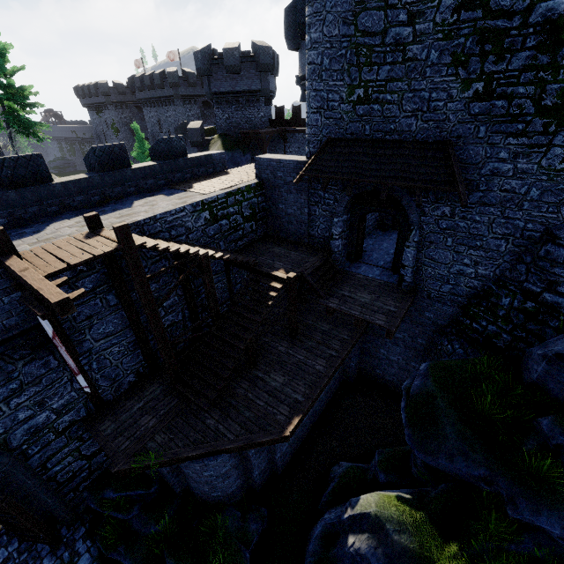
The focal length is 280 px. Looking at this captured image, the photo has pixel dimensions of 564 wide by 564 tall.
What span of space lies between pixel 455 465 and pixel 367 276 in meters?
7.36

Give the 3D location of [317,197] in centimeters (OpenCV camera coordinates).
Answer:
(159, -376, 1259)

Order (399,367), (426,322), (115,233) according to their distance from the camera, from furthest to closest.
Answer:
(399,367) > (426,322) > (115,233)

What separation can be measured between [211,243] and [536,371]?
11752 millimetres

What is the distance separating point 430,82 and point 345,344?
32.0 ft

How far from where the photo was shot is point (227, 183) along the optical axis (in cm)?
1327

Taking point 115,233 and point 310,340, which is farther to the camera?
point 310,340

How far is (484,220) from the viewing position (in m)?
9.29

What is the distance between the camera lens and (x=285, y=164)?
12.7m

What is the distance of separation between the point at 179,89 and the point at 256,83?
2050 centimetres

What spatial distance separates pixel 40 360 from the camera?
8.26 meters

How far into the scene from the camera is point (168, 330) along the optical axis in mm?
11719

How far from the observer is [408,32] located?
8297mm

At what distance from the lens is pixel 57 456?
948cm

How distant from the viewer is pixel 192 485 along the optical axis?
9.78 meters

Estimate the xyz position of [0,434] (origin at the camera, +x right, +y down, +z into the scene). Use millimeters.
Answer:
(-7976, 4331, 7988)

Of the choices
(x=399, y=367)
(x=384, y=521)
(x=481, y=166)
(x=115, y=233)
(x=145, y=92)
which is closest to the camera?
(x=115, y=233)

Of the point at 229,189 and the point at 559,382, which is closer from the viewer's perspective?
the point at 559,382

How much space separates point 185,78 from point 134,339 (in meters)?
43.5

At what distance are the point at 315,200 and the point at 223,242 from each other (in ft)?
15.1

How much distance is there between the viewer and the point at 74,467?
1009 centimetres

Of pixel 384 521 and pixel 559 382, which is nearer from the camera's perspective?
pixel 559 382

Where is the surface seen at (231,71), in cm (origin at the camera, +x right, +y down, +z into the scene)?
(-454, -1882, 2525)
